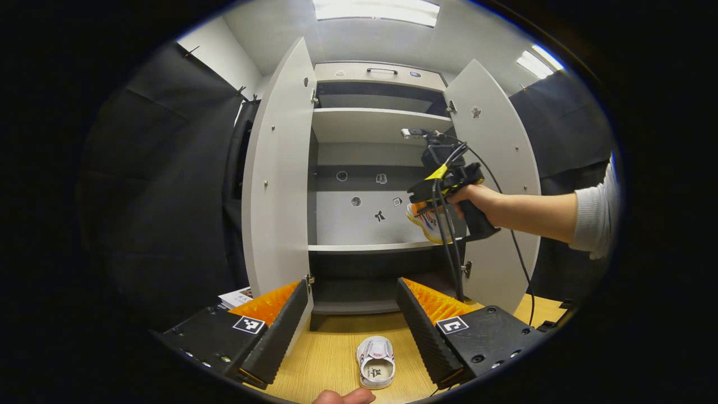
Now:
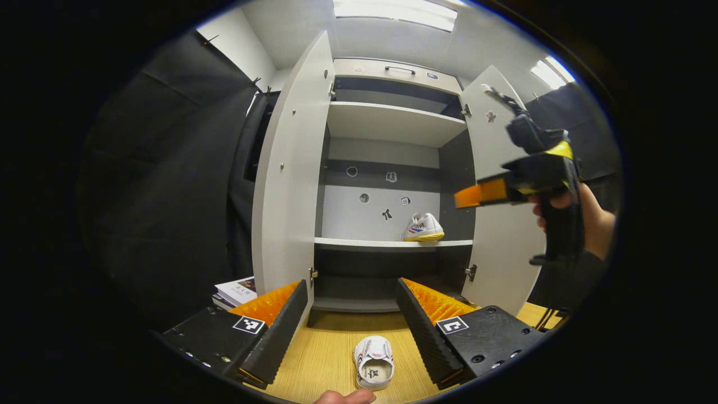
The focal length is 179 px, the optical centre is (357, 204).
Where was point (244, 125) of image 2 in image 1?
[233, 135]
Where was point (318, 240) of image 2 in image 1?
[313, 248]
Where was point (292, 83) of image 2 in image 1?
[270, 94]
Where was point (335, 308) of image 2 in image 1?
[337, 312]
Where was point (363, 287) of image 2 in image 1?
[362, 289]
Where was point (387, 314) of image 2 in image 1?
[388, 314]
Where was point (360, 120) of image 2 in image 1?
[345, 125]
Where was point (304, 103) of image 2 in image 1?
[286, 113]
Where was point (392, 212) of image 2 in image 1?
[385, 213]
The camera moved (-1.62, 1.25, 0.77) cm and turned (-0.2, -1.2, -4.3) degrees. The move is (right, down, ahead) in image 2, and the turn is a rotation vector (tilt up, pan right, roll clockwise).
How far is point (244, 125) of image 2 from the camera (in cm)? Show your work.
Match in image 1: (233, 135)
Lens distortion: too large to triangulate
Depth ≈ 80.0 cm
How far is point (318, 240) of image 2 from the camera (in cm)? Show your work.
Match in image 1: (313, 248)
Lens distortion: too large to triangulate
Depth ≈ 40.1 cm
